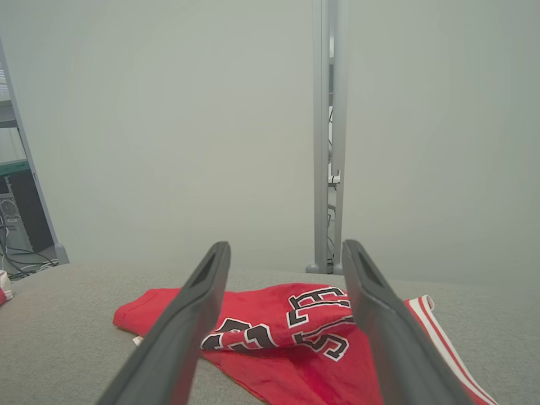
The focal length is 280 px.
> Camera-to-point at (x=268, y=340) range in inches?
~9.6 in
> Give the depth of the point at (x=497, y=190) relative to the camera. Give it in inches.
~22.6 in
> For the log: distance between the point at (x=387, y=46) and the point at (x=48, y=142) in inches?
~39.8 in
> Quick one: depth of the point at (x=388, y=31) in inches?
~22.1 in
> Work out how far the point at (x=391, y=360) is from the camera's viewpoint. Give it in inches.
~2.4 in
